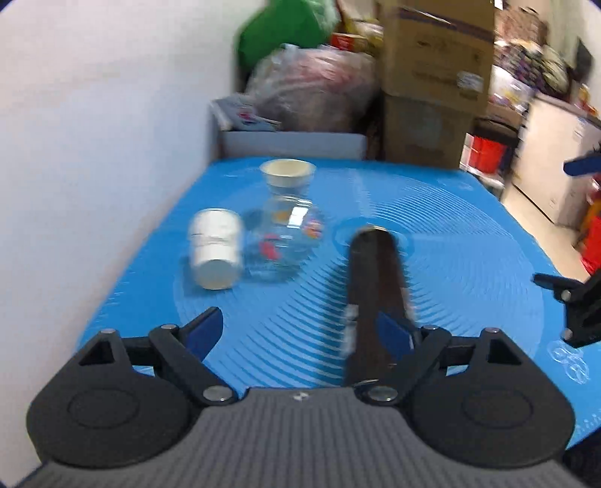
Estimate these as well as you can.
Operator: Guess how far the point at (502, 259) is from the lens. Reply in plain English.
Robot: I'd say 362 millimeters.
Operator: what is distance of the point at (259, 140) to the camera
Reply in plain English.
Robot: It's roughly 680 millimeters from the lens.
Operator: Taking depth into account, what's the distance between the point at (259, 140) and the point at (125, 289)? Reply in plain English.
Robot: About 507 millimeters apart.
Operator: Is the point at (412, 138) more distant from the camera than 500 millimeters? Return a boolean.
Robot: true
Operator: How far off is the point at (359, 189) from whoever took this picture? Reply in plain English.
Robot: It's roughly 538 millimeters from the lens.
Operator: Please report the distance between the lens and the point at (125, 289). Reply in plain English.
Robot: The camera is 308 millimeters from the point at (125, 289).
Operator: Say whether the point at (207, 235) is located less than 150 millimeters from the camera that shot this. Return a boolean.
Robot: false
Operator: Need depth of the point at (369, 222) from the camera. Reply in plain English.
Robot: It's roughly 440 millimeters from the lens.
